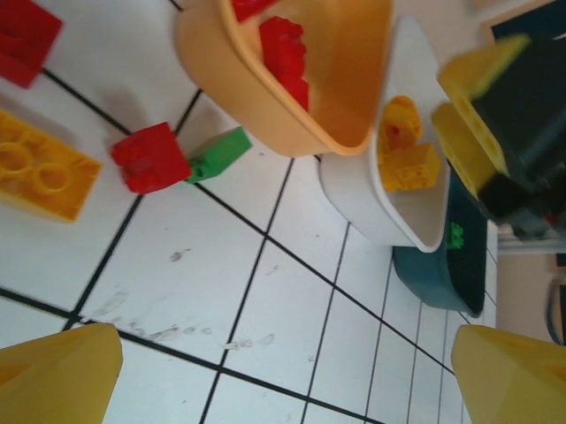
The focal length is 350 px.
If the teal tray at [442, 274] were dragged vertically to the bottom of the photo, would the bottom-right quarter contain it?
yes

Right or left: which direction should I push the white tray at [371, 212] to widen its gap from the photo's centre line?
right

